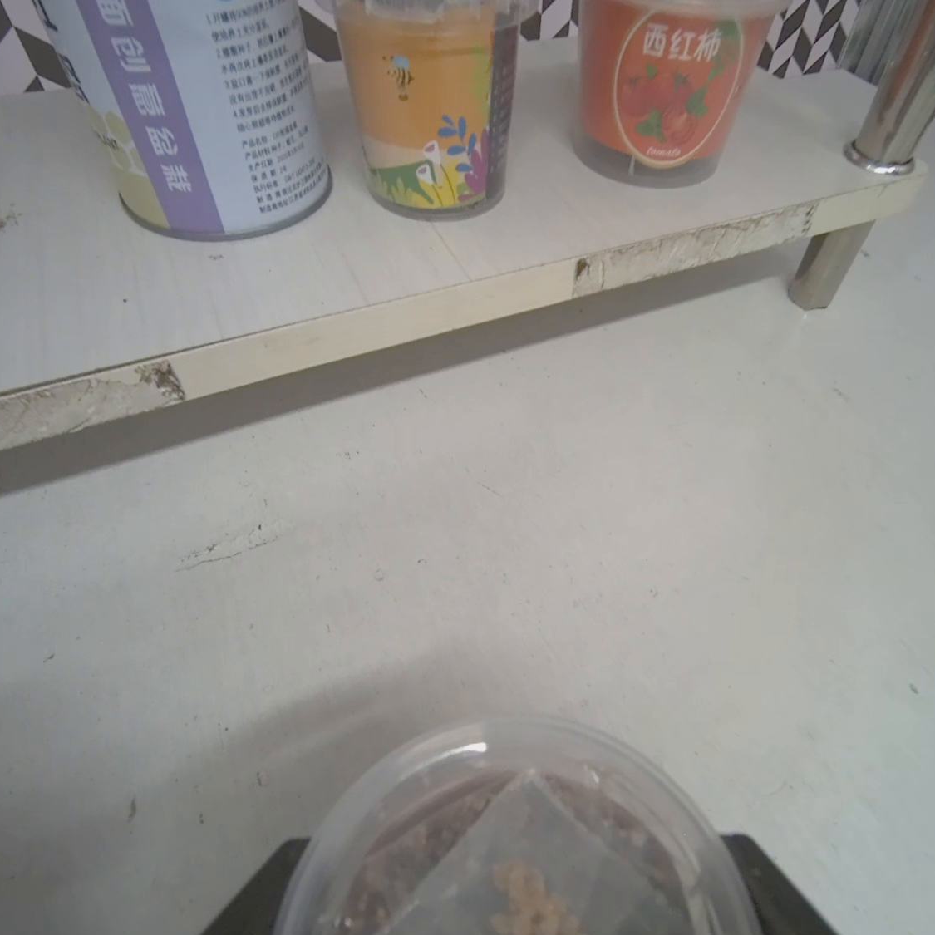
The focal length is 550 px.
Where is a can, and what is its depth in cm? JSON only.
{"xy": [189, 74], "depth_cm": 15.5}
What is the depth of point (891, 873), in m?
0.15
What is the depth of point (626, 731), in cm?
17.2
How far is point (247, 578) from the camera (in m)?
0.19
